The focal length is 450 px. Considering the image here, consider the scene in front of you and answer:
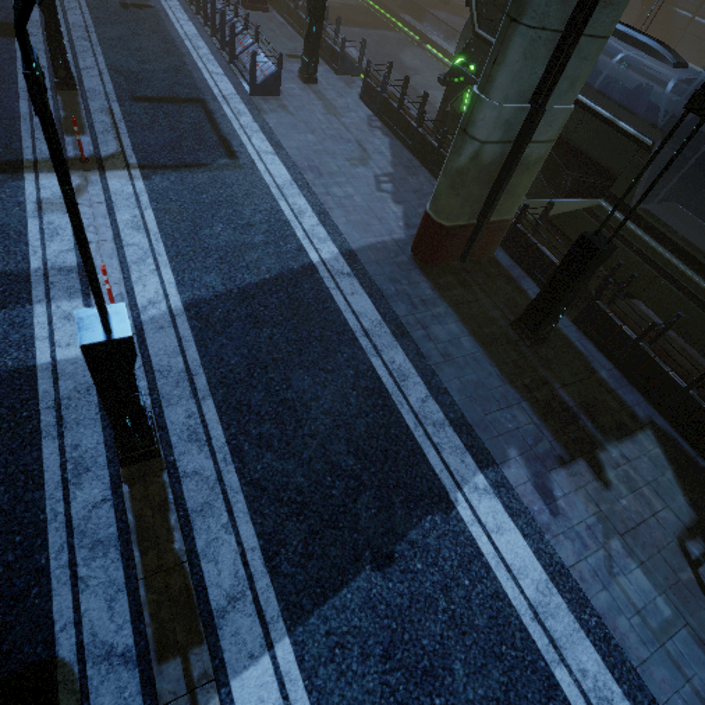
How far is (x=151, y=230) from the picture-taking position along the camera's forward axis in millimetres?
9010

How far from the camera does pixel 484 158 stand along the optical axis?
8170 millimetres

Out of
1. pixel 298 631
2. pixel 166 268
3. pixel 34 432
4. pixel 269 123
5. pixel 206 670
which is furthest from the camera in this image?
pixel 269 123

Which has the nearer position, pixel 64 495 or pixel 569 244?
pixel 64 495

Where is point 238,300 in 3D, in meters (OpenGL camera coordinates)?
(-2.12, 0.99, -8.31)

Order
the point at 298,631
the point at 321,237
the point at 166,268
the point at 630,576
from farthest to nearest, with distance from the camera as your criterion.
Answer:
the point at 321,237, the point at 166,268, the point at 630,576, the point at 298,631

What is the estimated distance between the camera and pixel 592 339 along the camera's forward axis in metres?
9.67

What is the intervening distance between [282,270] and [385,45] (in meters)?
21.4

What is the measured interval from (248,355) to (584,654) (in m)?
6.27

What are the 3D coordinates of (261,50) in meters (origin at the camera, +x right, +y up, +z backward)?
(-3.05, 10.11, -14.55)

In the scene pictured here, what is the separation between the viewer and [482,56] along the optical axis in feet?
40.0

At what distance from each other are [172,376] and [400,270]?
5325 millimetres

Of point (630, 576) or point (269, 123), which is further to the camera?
point (269, 123)

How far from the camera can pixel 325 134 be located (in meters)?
13.3

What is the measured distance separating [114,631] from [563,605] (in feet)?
18.2

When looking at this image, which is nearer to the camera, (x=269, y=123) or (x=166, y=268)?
(x=166, y=268)

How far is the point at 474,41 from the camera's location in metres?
12.4

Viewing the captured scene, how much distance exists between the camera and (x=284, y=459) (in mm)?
6556

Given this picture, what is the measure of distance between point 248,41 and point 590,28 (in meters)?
12.3

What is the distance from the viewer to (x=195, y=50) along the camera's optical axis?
15253 mm

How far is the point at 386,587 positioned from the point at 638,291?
8.59 meters

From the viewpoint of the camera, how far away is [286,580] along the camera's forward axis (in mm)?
5581

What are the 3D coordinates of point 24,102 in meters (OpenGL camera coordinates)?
(-8.24, 6.30, -10.98)
